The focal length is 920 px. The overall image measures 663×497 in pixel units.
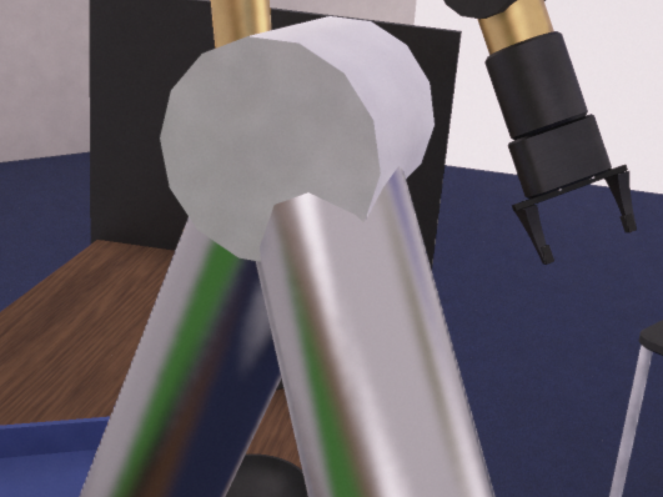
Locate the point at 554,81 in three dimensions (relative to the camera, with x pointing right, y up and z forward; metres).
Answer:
(0.195, 0.146, 0.788)

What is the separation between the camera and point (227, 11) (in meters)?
0.973

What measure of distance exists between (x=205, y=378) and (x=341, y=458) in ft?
0.300

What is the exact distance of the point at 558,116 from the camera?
0.789m

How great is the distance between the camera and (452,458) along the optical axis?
0.941 feet

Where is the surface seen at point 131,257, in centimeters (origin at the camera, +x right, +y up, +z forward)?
(-30.4, -1.4, 143.3)

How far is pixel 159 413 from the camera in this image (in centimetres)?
37.3

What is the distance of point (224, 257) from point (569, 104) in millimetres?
530

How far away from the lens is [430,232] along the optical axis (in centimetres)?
138.4

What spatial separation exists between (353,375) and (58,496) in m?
0.659

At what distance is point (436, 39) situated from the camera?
50.66 inches

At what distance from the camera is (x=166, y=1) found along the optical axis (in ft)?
4.412

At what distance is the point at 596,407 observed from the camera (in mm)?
2646

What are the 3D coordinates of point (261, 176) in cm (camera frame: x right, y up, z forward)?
(-2.3, 2.4, 31.2)

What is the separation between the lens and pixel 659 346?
200.4cm

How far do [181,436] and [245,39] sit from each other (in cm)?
16.4

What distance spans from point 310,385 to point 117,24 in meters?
1.175
